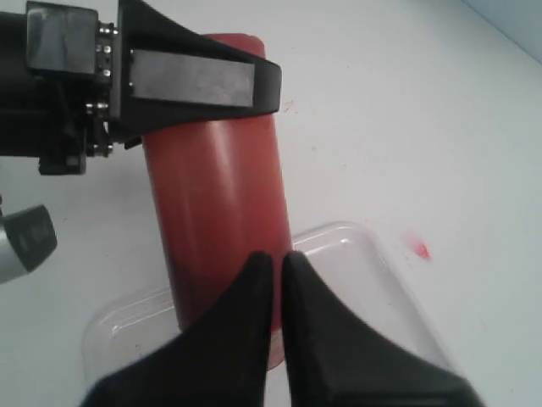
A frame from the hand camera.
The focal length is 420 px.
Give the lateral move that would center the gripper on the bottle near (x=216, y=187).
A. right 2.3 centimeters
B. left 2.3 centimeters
B.
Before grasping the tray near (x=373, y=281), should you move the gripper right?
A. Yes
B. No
A.
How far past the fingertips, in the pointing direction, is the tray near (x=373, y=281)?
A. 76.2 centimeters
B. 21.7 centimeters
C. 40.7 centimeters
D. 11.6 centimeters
B.
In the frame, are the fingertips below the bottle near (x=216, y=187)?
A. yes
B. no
A.
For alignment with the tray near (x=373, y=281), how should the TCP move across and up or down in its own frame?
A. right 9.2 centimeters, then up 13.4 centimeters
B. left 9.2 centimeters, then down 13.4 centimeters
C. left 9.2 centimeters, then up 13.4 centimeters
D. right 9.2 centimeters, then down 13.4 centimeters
D.
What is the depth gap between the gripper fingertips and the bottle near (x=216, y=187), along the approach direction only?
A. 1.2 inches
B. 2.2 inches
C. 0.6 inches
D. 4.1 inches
B.
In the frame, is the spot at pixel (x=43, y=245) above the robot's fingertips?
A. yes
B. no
A.
